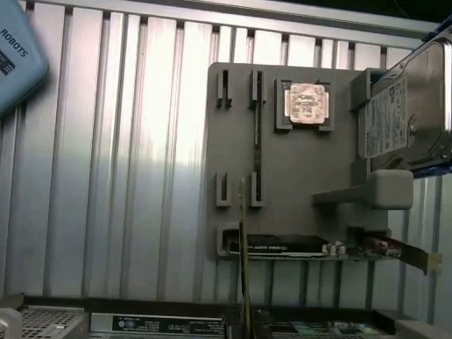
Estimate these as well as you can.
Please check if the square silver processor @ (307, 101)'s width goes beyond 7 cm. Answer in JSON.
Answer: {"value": false}
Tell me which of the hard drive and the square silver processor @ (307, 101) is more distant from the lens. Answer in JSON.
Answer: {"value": "square silver processor"}
